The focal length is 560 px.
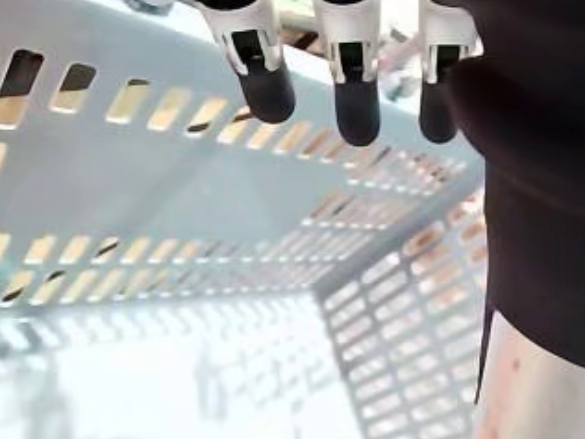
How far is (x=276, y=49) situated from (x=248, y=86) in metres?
0.01

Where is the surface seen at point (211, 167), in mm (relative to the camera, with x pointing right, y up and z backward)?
(-32, 21, -250)

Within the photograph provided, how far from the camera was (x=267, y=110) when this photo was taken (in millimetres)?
177

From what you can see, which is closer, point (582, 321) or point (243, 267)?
point (582, 321)

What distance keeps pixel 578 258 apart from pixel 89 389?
286 mm

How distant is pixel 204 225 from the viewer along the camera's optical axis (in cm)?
29.4

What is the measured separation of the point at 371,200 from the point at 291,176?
0.219ft

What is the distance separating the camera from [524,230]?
0.06 m

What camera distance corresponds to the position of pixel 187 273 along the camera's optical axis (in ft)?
1.09

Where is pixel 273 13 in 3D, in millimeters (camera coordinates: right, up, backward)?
(-4, 51, -151)

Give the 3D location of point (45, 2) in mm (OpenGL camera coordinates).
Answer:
(-59, 53, -161)

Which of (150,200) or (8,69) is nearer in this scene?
(8,69)

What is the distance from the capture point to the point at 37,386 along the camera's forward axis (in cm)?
28.8

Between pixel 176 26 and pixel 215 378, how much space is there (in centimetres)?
21.5

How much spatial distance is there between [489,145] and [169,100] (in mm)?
163

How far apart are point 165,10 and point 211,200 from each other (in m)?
0.11

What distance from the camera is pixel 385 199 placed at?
0.33 metres

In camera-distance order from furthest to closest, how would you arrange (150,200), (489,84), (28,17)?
(150,200) → (28,17) → (489,84)

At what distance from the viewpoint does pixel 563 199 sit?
0.06 meters

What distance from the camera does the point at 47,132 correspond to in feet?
0.67

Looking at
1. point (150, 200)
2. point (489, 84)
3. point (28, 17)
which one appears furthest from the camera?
point (150, 200)

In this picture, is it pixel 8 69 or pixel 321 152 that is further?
pixel 321 152

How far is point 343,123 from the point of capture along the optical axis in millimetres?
194
